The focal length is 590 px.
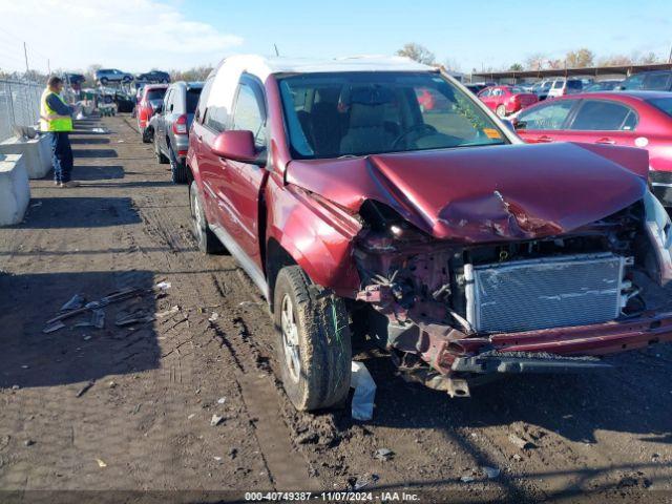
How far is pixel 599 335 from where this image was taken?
122 inches

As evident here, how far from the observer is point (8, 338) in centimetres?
483

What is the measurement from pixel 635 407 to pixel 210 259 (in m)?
4.76

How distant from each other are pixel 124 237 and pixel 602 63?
3172 inches

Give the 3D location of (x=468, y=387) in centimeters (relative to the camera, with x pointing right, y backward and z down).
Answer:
(69, -305, 70)

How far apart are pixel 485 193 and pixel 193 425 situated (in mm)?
2227

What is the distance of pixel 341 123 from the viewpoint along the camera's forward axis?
13.8 feet

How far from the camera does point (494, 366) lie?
2826 mm

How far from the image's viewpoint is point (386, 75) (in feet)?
15.3

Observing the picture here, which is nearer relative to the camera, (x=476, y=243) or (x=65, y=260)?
(x=476, y=243)

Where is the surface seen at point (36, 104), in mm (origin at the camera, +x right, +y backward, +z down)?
(-11549, -22641, -5683)

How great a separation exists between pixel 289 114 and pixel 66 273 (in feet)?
12.1

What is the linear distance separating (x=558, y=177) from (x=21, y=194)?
8.36 metres

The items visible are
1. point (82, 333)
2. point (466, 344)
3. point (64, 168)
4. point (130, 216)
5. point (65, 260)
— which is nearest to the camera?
point (466, 344)

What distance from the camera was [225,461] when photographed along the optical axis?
10.7 ft

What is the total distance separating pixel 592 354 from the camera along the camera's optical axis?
309 cm

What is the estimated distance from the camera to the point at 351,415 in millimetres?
3705

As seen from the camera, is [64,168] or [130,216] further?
[64,168]

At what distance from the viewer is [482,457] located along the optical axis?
329cm

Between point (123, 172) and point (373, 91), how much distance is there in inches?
418

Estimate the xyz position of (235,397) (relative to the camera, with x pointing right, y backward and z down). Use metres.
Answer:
(-0.67, -3.93, 0.97)

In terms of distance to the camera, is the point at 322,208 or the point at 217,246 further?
the point at 217,246

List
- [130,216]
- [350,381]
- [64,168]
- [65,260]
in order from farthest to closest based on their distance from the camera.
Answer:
[64,168], [130,216], [65,260], [350,381]
